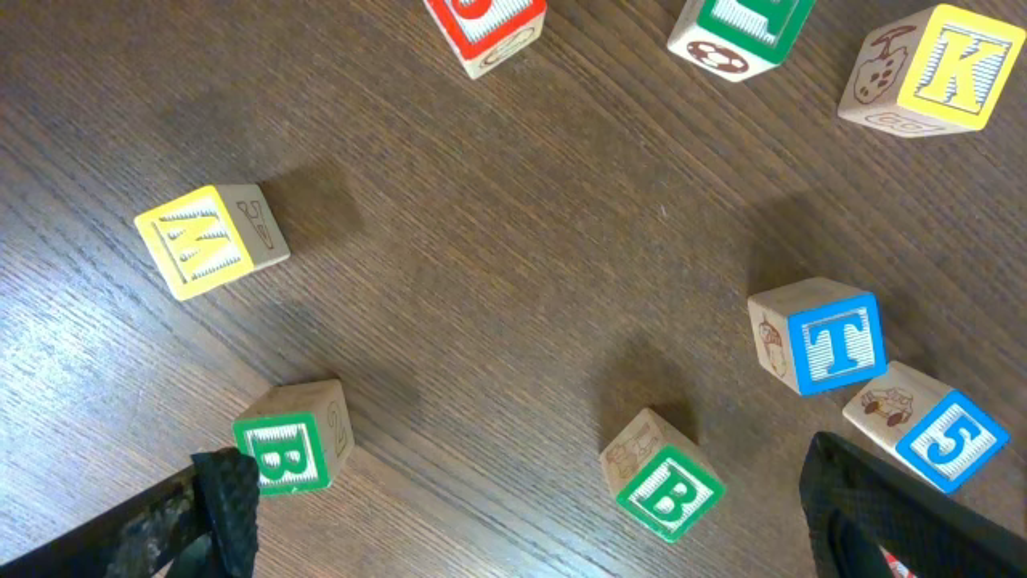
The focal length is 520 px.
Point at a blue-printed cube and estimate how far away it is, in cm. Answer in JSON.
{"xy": [814, 318], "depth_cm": 17.4}
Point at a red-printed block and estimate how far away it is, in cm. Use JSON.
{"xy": [490, 26], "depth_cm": 15.6}
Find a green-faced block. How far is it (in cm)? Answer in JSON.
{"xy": [665, 484], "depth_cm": 18.7}
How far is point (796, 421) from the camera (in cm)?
21.6
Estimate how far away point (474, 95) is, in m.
0.19
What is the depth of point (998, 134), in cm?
19.3
